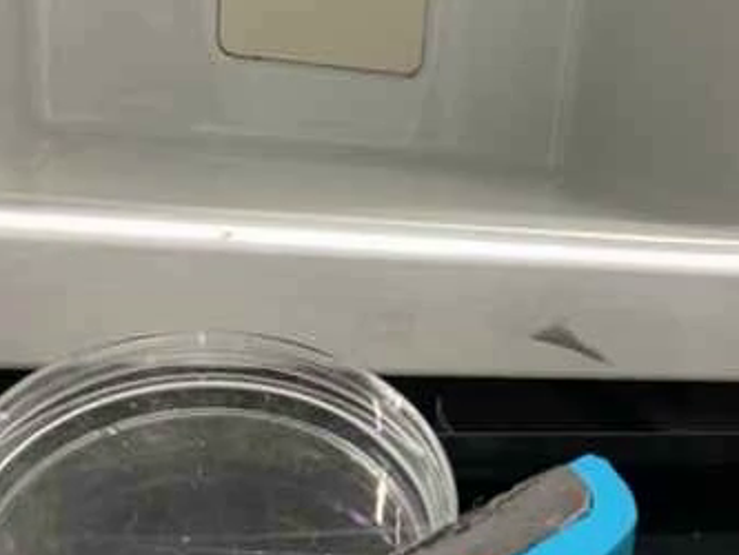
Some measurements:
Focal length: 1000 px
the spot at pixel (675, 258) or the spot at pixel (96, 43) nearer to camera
The spot at pixel (675, 258).
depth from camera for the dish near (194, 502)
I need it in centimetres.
21.7 centimetres.
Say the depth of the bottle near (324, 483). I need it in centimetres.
I can't tell, because I don't see any bottle.
